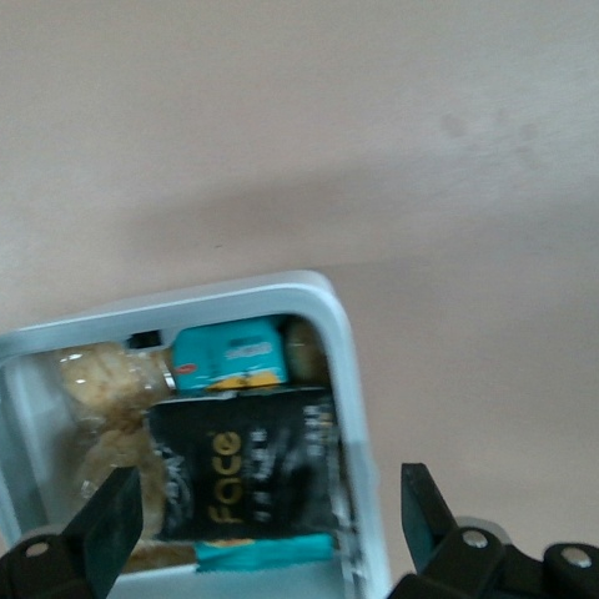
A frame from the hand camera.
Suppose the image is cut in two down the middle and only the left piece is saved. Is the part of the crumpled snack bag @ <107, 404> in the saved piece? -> Yes
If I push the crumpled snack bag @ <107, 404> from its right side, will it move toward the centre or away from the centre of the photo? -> Away from the centre
